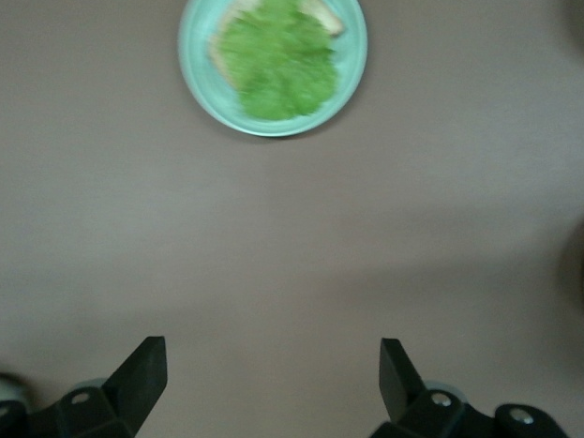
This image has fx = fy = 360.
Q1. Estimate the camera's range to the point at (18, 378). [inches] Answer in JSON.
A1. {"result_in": 17.5}

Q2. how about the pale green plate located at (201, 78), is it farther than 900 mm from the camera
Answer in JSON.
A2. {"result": false}

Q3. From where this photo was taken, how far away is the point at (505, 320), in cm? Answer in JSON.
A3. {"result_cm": 40.9}

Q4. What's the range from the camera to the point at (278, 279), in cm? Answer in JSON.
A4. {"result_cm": 42.1}

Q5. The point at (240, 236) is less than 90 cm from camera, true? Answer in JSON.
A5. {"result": true}

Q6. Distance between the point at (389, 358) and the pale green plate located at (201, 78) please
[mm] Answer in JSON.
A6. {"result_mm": 363}

